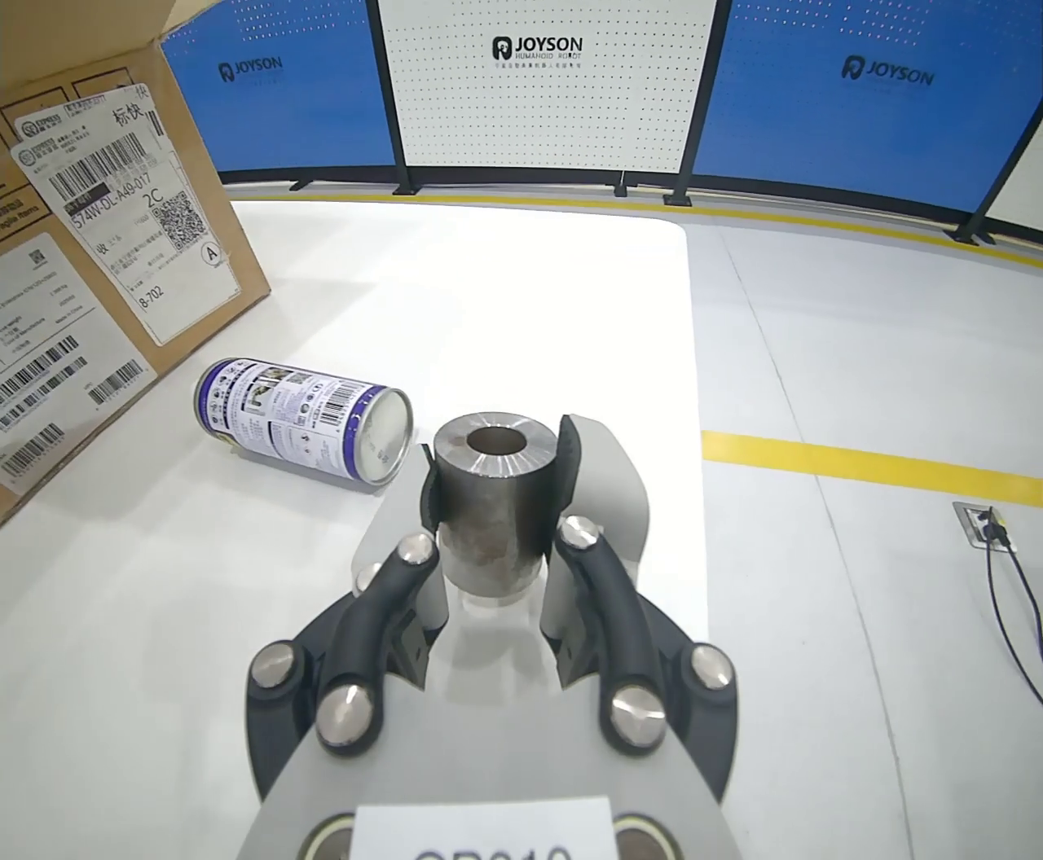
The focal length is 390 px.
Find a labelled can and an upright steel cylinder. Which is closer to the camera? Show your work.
Labelled can: pixel (302, 421), depth ≈ 16.2 cm
Upright steel cylinder: pixel (489, 514), depth ≈ 10.7 cm
Comparison: 10.7 < 16.2
Answer: upright steel cylinder
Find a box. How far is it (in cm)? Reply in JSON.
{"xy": [98, 244], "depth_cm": 19.4}
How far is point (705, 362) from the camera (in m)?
1.173
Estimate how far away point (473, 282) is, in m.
0.303
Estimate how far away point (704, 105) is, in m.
1.700
